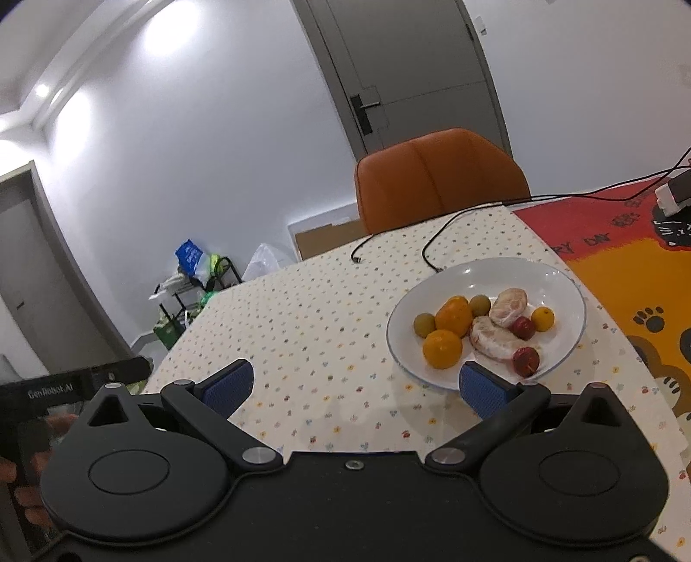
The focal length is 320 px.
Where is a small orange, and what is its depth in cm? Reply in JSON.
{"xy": [442, 348], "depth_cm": 29.2}
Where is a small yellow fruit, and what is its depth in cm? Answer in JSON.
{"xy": [543, 317], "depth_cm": 28.0}
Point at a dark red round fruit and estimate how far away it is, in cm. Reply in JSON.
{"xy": [526, 359], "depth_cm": 24.0}
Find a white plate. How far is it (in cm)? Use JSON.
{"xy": [548, 287], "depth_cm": 31.2}
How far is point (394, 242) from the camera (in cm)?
62.7
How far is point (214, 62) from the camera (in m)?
1.43
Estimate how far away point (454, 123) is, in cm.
156.9
